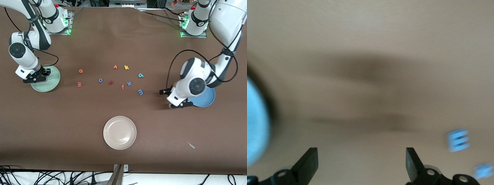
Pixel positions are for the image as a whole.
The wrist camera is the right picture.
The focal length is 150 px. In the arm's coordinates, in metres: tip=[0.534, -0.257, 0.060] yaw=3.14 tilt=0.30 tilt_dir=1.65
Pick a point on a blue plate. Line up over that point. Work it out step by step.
Blue plate: pixel (254, 124)
Spot straight below the gripper: (363, 117)
Error right in the image ≈ -0.154 m
Error up in the image ≈ 0.005 m (as if seen from straight overhead; perspective puts the point's pixel below the landing spot)
Image right, in the arm's axes = (cos(yaw), sin(yaw)) = (cos(3.14), sin(3.14)) = (-1.000, 0.002)
Image up, in the arm's axes = (-sin(yaw), cos(yaw)) = (-0.002, -1.000)
Move = error right × image right + error up × image up = -0.154 × (-1.000, 0.002) + 0.005 × (-0.002, -1.000) = (0.154, -0.005) m
Goal = tip + move = (0.534, -0.257) + (0.154, -0.005) = (0.688, -0.262) m
Length of the move = √(0.154² + (-0.005)²) = 0.154 m
Already lined up (within 0.02 m)? 0.154 ≥ 0.02, so no
